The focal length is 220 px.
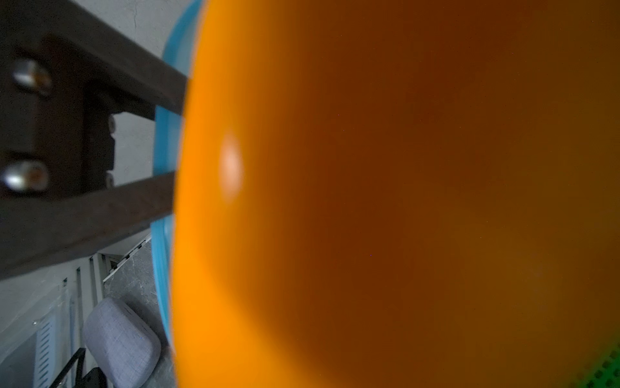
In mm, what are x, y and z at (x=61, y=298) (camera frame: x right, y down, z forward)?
(-457, 186, 415)

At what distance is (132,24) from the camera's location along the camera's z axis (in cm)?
32.1

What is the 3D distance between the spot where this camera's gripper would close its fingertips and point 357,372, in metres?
0.049

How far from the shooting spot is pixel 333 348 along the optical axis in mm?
48

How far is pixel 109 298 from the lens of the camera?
14.14 inches

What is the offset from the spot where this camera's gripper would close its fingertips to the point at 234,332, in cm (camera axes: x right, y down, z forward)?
(-1.5, -2.2, -4.6)

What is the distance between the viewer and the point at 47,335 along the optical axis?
1.259ft

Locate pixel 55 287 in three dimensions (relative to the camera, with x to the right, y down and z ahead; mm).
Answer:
(-486, 174, 432)

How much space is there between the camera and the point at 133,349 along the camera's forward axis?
29.9 cm

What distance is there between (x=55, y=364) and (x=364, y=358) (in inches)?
21.77

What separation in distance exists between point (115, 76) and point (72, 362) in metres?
0.486

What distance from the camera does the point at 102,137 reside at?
0.068m

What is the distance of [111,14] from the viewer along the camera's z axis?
304mm

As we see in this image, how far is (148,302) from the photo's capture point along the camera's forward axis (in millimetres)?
361

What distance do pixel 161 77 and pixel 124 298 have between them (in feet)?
1.506

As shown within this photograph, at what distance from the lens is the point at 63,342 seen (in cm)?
36.6

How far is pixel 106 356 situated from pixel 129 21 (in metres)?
0.449

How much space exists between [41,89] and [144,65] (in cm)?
2.2

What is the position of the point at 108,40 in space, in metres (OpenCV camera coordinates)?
(-0.047, -0.036, 0.054)
